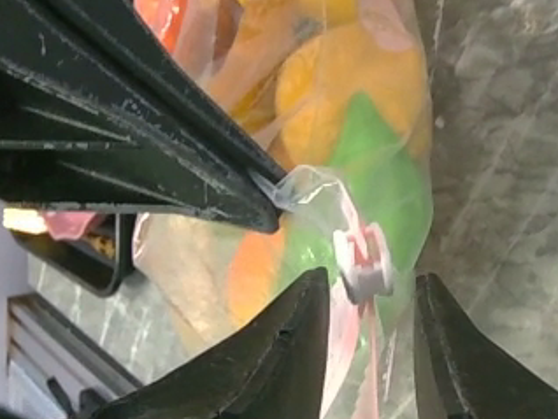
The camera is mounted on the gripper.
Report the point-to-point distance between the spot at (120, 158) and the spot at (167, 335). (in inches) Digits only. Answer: 15
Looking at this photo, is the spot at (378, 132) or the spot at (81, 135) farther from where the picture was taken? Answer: spot at (378, 132)
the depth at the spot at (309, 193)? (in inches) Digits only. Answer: 6
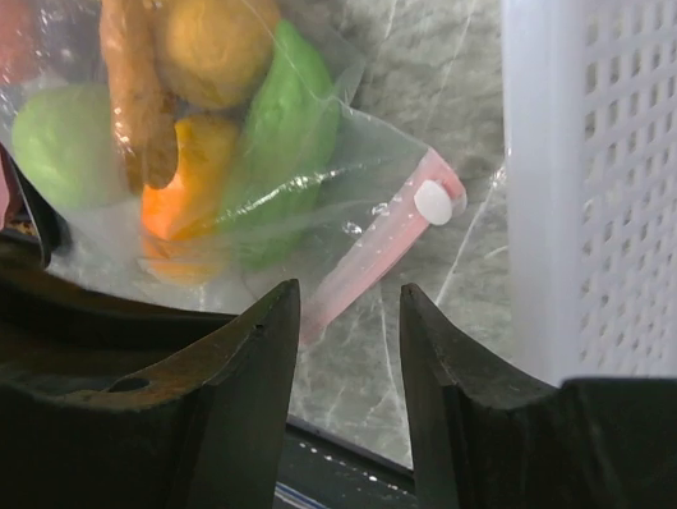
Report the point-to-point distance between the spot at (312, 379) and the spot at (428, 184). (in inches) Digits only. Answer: 9
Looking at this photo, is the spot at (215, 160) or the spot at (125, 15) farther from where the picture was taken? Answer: spot at (215, 160)
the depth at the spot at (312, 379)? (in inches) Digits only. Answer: 14
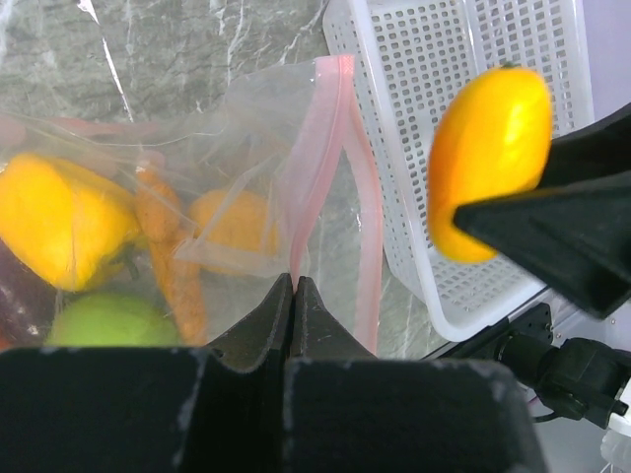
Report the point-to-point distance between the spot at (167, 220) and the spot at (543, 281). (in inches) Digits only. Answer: 10
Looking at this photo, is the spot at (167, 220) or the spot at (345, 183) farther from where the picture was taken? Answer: spot at (345, 183)
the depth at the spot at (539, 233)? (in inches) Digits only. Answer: 7
